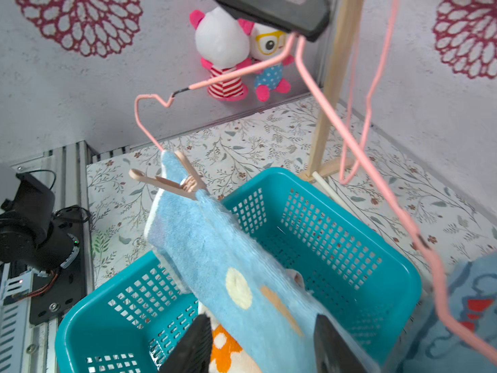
How far is it from the fingertips to the small pale clothespin?
Answer:
142 millimetres.
What is the projected distance from the fingertips to the blue towel at [215, 257] along the approach direction?
Answer:
120 millimetres.
Measure the sideways offset of the blue towel at [215, 257] from the jaws.
Answer:
Left by 49 millimetres.
